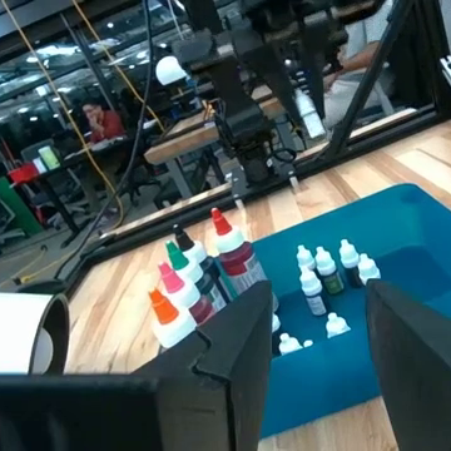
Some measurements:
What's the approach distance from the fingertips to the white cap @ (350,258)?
About 0.264 meters.

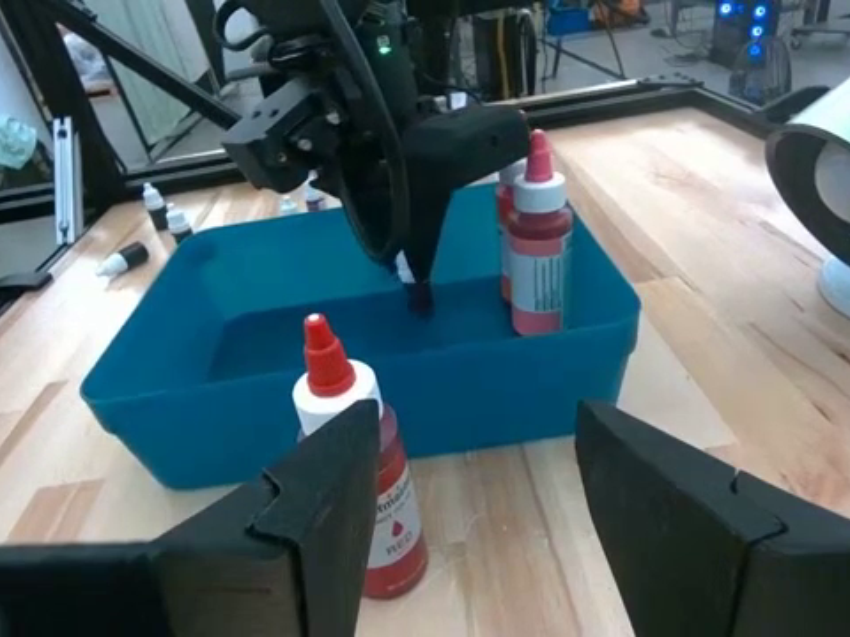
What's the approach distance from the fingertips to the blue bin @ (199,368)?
About 0.236 meters.

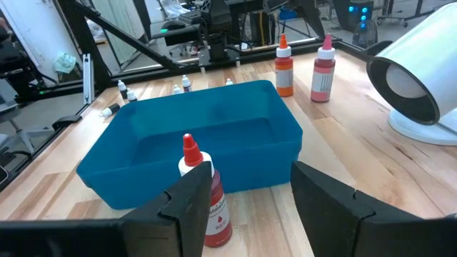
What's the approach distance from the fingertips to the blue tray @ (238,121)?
About 0.306 meters.

